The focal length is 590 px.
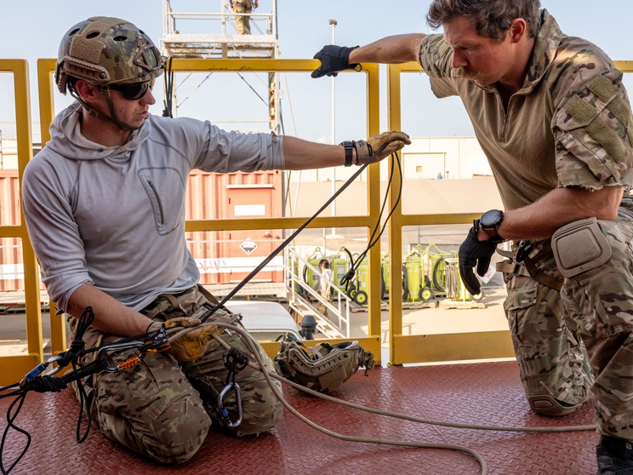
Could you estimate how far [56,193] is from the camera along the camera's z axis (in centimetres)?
203

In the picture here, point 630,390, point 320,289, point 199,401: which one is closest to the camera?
point 630,390

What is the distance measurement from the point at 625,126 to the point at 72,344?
5.86ft

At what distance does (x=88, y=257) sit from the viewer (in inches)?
85.7

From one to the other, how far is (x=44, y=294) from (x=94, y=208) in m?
13.0

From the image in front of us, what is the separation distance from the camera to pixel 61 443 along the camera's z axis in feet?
6.91

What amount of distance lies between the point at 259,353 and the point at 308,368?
13.3 inches

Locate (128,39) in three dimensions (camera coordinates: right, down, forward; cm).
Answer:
(-66, -69, 203)

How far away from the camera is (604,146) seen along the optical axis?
181 cm

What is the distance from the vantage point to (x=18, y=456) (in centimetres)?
200

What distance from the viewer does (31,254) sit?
2620mm

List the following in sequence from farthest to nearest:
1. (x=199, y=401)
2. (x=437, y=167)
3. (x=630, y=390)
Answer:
(x=437, y=167), (x=199, y=401), (x=630, y=390)

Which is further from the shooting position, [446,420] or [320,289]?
[320,289]

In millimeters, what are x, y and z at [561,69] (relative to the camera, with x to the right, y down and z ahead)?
(810, -556, 1967)

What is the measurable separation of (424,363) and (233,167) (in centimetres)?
137

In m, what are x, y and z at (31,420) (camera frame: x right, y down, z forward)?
(-1.12, 0.72, 2.30)

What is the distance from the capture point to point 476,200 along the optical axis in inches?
1236

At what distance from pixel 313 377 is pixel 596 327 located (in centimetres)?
113

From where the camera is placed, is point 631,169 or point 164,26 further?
point 164,26

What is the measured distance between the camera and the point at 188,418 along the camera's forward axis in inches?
78.2

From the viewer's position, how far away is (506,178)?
2.41 m

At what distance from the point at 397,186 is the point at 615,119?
1081mm
